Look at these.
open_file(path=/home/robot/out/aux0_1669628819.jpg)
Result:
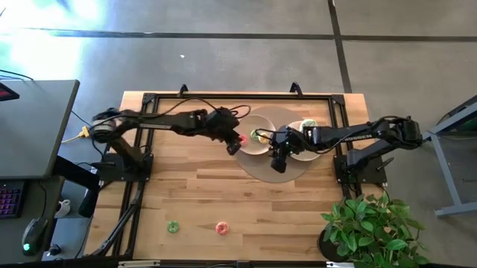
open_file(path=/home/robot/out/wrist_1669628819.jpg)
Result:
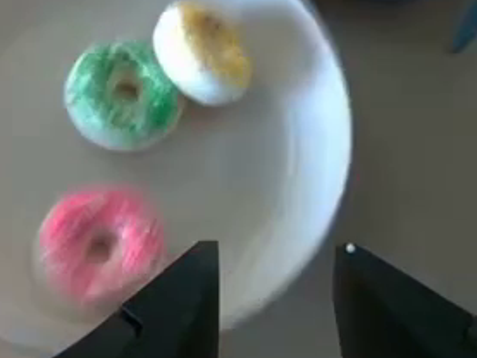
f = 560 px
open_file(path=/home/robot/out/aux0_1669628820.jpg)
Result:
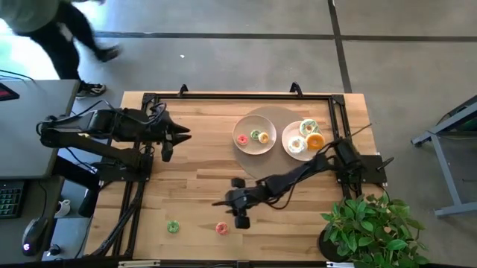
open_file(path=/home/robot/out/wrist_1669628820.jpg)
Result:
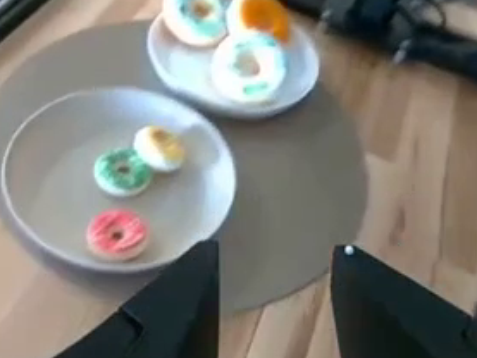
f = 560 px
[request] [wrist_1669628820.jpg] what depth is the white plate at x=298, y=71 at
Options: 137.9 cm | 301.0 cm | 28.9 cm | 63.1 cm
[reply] 63.1 cm
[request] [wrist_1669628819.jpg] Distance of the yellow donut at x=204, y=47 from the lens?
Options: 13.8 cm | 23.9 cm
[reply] 23.9 cm
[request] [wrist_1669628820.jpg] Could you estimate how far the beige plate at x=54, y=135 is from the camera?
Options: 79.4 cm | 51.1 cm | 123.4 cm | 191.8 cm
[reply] 51.1 cm
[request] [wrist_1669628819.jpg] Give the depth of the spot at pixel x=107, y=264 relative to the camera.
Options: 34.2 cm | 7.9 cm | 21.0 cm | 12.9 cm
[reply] 21.0 cm
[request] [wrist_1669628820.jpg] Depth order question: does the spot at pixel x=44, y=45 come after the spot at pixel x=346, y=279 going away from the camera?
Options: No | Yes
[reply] Yes
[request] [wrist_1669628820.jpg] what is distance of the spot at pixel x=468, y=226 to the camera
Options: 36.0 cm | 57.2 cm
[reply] 57.2 cm
